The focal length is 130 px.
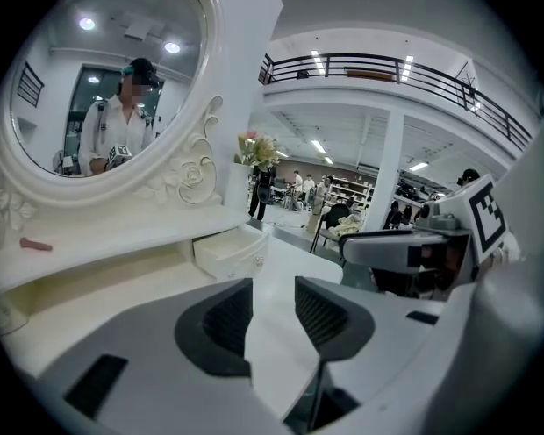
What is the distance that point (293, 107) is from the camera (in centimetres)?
203.0

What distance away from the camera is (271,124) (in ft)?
10.424

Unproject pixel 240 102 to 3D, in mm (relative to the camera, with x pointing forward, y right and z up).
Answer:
(369, -110, 407)

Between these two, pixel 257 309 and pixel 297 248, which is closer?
pixel 257 309

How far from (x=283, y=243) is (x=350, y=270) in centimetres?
164.7

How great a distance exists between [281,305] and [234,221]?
21.6 cm

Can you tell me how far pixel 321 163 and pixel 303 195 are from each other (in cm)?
139.5

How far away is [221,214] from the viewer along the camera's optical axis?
353 millimetres

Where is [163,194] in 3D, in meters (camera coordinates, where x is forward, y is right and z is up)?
(0.260, -0.258, 0.055)

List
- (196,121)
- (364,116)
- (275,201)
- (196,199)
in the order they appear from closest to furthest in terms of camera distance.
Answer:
1. (196,121)
2. (196,199)
3. (364,116)
4. (275,201)

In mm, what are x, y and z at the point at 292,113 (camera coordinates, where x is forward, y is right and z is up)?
(2667, 498, 2505)

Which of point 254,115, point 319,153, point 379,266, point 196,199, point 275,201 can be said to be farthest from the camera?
point 275,201

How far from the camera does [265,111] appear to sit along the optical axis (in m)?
2.442

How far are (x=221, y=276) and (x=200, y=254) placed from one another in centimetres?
7.5

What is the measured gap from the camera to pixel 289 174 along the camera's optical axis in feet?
15.547

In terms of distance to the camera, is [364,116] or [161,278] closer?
[161,278]

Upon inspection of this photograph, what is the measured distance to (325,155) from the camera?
3.922 m

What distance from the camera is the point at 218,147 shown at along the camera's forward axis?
15.16 inches

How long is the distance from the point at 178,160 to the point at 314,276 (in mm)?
440

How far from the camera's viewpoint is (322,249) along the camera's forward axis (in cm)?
204.5

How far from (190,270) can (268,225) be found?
9.036 feet

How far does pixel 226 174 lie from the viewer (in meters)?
0.446
